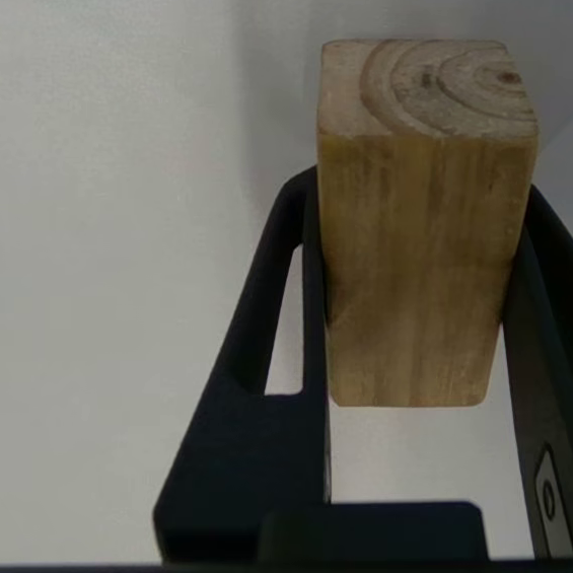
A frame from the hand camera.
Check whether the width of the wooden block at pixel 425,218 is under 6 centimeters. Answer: Yes.
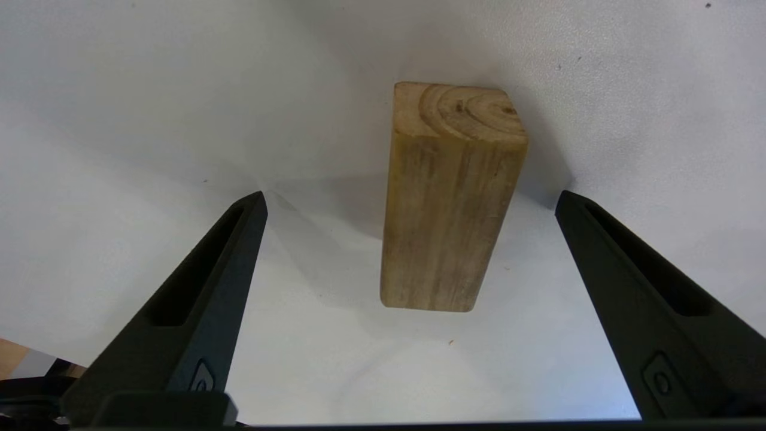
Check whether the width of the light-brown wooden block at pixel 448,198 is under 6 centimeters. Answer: Yes.
